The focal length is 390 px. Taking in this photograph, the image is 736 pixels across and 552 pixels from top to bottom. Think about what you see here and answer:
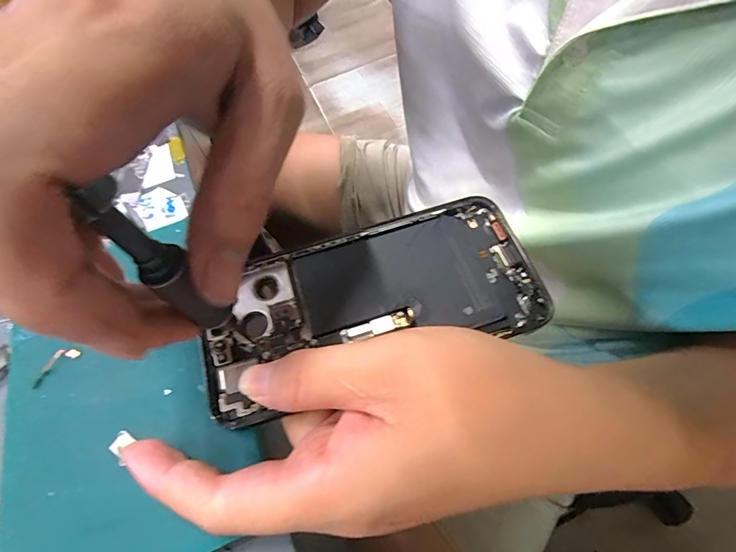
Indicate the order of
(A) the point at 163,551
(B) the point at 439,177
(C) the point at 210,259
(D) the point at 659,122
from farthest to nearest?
(B) the point at 439,177 > (D) the point at 659,122 > (A) the point at 163,551 > (C) the point at 210,259

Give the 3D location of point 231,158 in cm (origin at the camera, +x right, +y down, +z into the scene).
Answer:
(-4.2, -3.6, 12.1)

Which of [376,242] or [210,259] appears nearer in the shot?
[210,259]

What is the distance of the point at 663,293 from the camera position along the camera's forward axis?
22.3cm

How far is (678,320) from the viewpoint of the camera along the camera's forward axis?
8.95 inches

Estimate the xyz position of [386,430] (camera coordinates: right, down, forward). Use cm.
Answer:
(0.6, 5.0, 12.7)

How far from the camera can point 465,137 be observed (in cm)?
30.9

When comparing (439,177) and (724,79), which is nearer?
(724,79)

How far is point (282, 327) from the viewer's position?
183 millimetres

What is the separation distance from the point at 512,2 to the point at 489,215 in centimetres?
12.1

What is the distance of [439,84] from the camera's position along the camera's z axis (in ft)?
0.99

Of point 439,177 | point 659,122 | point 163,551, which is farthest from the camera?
point 439,177

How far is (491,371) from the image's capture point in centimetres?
13.3

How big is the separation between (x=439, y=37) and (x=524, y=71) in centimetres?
8.3

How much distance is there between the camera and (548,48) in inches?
7.95

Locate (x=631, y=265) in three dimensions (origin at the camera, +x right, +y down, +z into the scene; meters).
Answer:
(0.153, -0.006, 0.226)

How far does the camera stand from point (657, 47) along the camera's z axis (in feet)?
0.55

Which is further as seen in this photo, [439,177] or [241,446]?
[439,177]

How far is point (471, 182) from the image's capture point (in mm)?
323

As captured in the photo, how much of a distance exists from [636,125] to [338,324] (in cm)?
16.9

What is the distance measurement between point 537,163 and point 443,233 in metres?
0.09

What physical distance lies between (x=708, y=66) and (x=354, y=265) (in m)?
0.17

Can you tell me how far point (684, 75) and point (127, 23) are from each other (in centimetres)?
20.1
